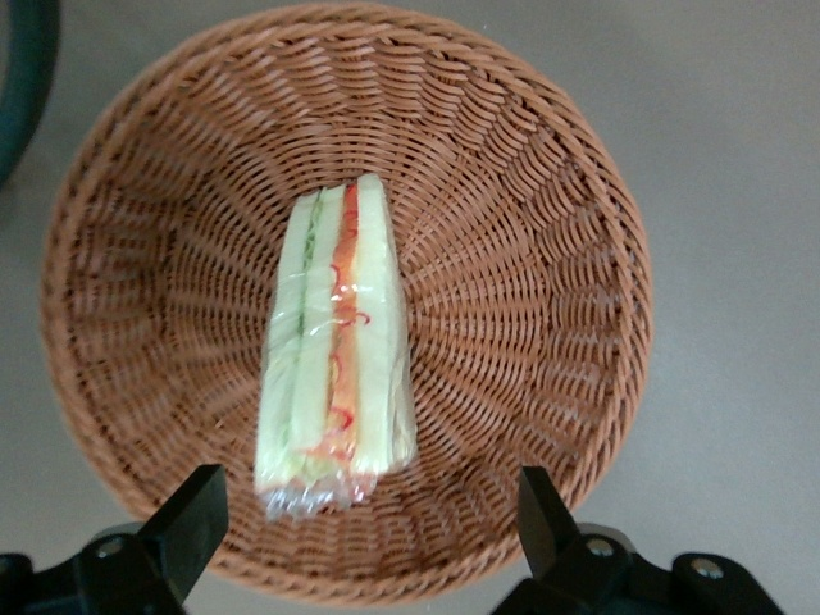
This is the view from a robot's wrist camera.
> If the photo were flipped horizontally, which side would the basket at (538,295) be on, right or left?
left
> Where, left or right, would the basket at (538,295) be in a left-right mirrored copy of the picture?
left
